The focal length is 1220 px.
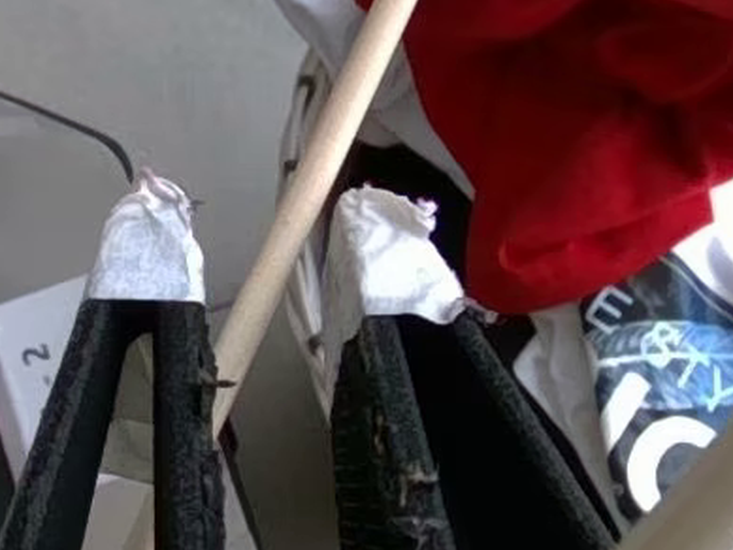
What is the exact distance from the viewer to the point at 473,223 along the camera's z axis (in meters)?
0.516

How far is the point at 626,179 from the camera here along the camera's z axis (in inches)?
18.89

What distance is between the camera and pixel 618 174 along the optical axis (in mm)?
478

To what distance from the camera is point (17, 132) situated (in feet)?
2.055

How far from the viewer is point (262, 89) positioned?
92.3cm

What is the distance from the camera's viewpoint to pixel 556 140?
0.474m
